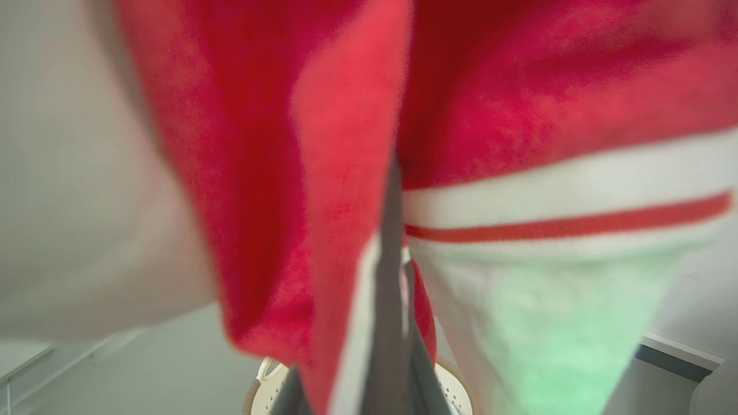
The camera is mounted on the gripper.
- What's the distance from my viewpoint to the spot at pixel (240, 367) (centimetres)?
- 55.7 centimetres
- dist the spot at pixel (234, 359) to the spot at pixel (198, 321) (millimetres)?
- 145 millimetres
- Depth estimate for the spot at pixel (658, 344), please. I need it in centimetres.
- 47.6 centimetres
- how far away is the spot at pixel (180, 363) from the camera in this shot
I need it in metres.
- 0.572 metres
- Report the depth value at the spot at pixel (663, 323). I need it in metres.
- 0.464 metres
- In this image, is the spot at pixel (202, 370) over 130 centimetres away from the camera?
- no
